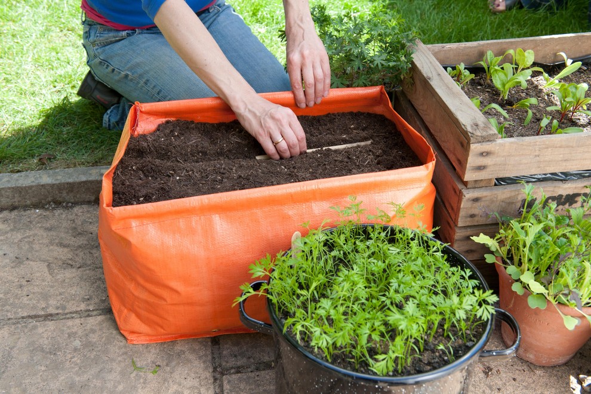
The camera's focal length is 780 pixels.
Side to side, the width of the weathered wooden plank at pixel (x=446, y=108) is about 0.3 feet.
The green leafy plant at pixel (x=371, y=291) lies at roughly 4.0 feet from the camera.
The estimate for the length of the green leafy plant at pixel (x=371, y=291) is 1.3 feet.
Measured end to end, the orange grow bag is approximately 2.0 feet.
